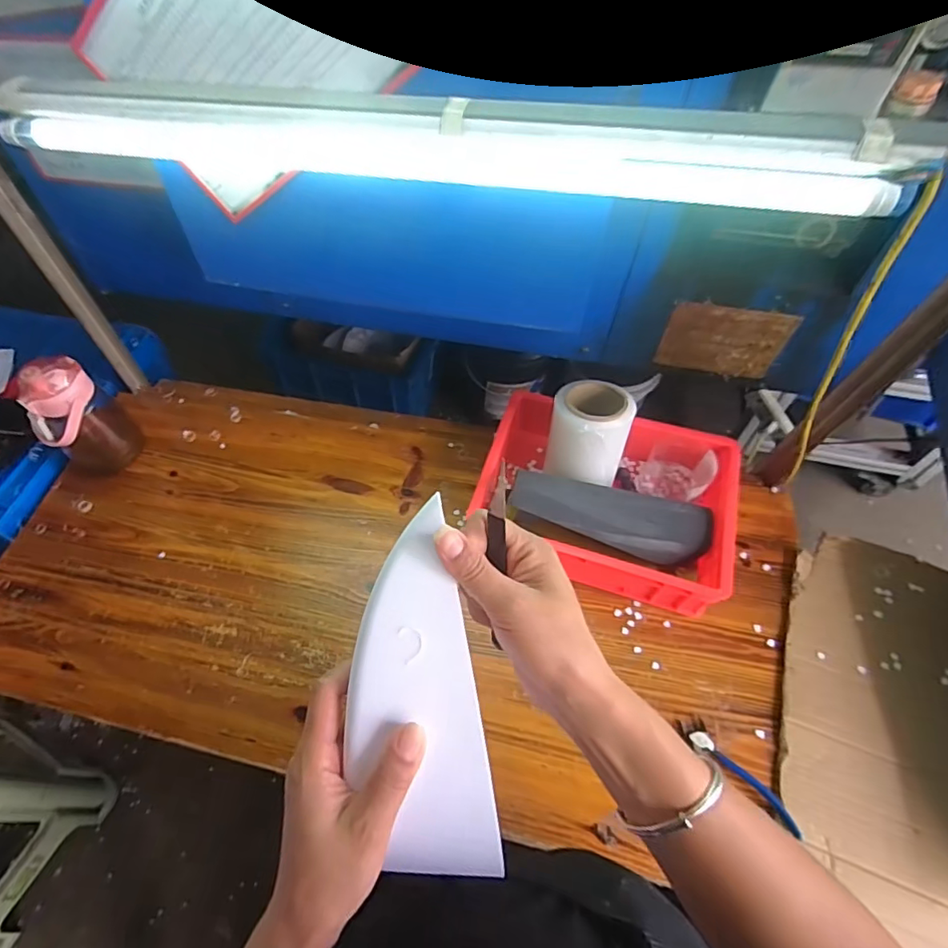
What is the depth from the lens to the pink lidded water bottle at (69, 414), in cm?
86.9
